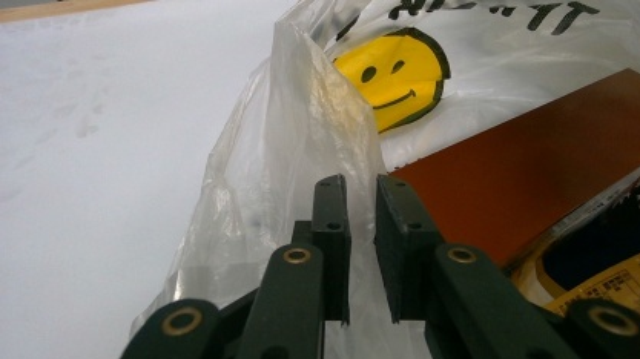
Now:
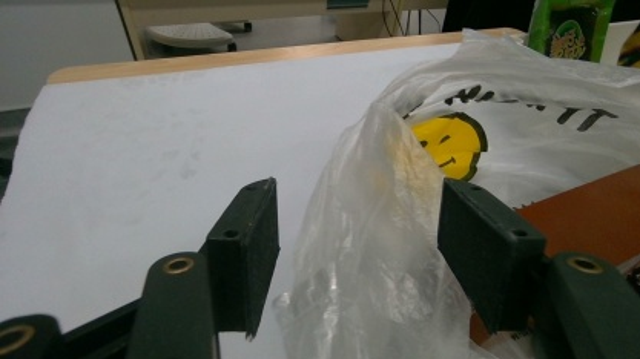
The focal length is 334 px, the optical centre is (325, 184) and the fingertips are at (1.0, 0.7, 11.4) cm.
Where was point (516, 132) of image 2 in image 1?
[481, 49]
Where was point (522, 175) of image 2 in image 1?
[493, 100]
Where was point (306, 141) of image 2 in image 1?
[236, 81]
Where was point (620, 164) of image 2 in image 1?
[603, 71]
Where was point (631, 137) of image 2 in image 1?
[615, 35]
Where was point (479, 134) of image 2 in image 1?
[438, 56]
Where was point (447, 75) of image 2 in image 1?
out of view
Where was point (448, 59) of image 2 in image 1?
out of view
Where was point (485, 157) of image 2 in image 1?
[450, 85]
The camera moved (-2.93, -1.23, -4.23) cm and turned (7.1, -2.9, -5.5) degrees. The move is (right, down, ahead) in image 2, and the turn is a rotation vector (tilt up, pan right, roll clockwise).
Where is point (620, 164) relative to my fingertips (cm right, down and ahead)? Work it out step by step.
In image 1: (603, 71)
Lens distortion: small
Without the rotation = (603, 71) rotated by (-7.1, 2.9, 5.5) degrees = (632, 139)
Disparity in y = 139 − 164 = -25 px
Pixels from centre = 139 − 184 = -45 px
Depth = (focal length × move down − pixels from centre × move ahead) ÷ disparity = (334 × (-1.23) − (-45) × (-4.23)) ÷ (-25) = (-410.82 − 190.35) ÷ (-25) = -601.17 ÷ (-25) = 24.0 cm
Right of the camera ≈ 21.4 cm
Down from the camera ≈ -1.4 cm
Offset = (right, down, depth) − fingertips = (21.4, -1.4, 24.0) − (1.0, 0.7, 11.4) = (20.4, -2.1, 12.6) cm
Between the fingers? no
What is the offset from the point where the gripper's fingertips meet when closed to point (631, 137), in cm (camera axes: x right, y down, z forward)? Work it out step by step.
In image 1: (615, 35)
Lens distortion: small
Without the rotation = (615, 35) rotated by (-7.1, 2.9, 5.5) degrees = (644, 105)
Disparity in y = 105 − 137 = -32 px
Pixels from centre = 105 − 184 = -79 px
Depth = (focal length × move down − pixels from centre × move ahead) ÷ disparity = (334 × (-1.23) − (-79) × (-4.23)) ÷ (-32) = (-410.82 − 334.17) ÷ (-32) = -744.99 ÷ (-32) = 23.3 cm
Right of the camera ≈ 21.5 cm
Down from the camera ≈ -3.3 cm
Offset = (right, down, depth) − fingertips = (21.5, -3.3, 23.3) − (1.0, 0.7, 11.4) = (20.5, -4.0, 11.9) cm
Between the fingers? no
